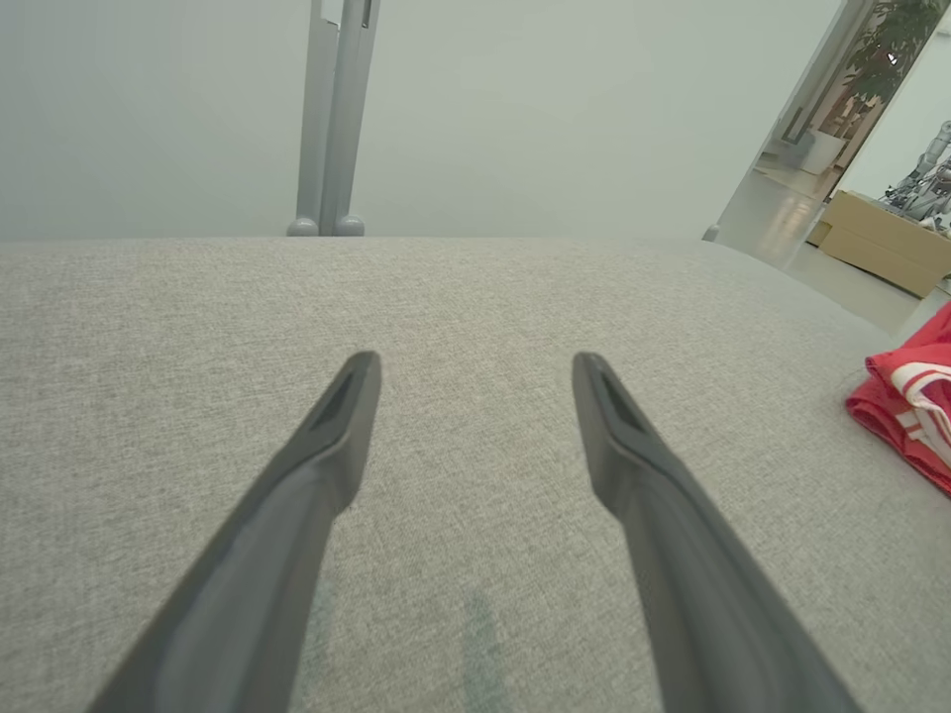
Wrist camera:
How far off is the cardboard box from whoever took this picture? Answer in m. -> 2.25 m
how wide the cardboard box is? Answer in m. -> 0.28 m
